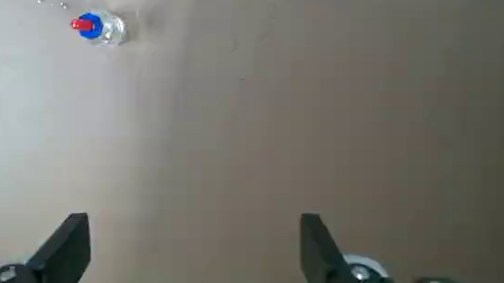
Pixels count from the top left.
Q: how far left right up down to get on the red dropper bulb near x=79, y=24
No need to be exact. Answer in a sentence.
A: Jog 18 cm to the left and 11 cm up.
Q: How far does the arm still need to advance before the fingertips are even with the red dropper bulb near x=79, y=24? No need to be exact. Tell me briefly.
A: 35 cm forward.
